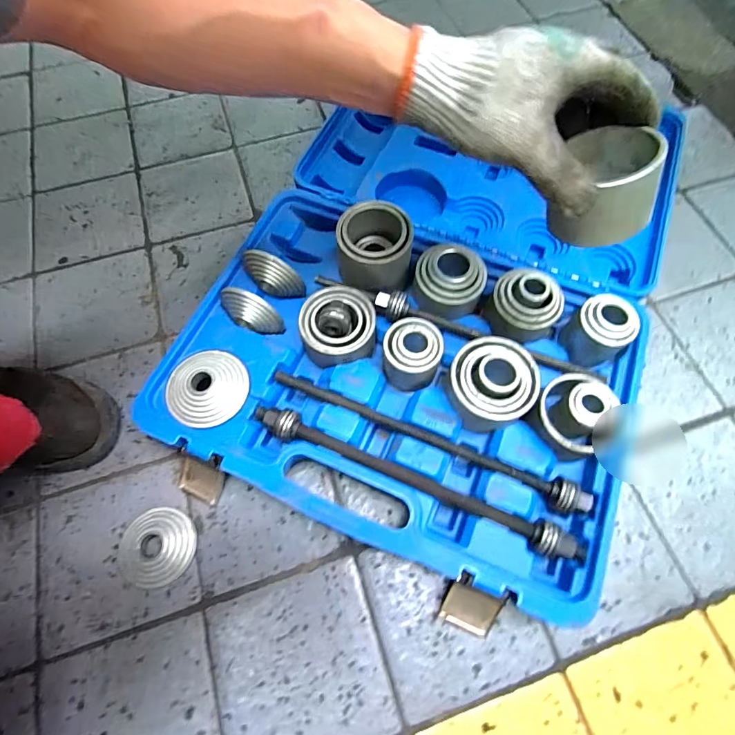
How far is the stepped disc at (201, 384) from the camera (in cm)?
43.1
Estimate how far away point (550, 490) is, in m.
0.408
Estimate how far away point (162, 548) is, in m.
0.406
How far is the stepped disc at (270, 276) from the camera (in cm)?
47.7
